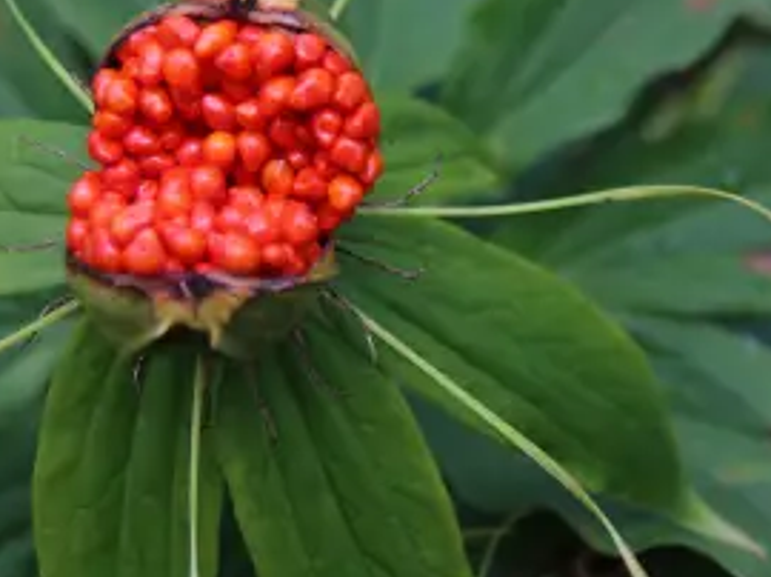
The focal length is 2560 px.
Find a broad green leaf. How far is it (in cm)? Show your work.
Location: (521, 352)
Opposite edges: (352, 227), (689, 492)
Span in pixels = sqrt((689 - 352)^2 + (492 - 227)^2) = 429 px
Physical span: about 5.1 cm
Distance from the camera = focal length * physical span / span in pixels = 2560 * 5.1 / 429 = 30.4 cm
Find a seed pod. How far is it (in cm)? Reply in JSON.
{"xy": [221, 169], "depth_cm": 27.7}
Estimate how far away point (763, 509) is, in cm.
33.6
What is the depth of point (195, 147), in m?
0.279
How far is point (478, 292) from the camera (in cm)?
30.4
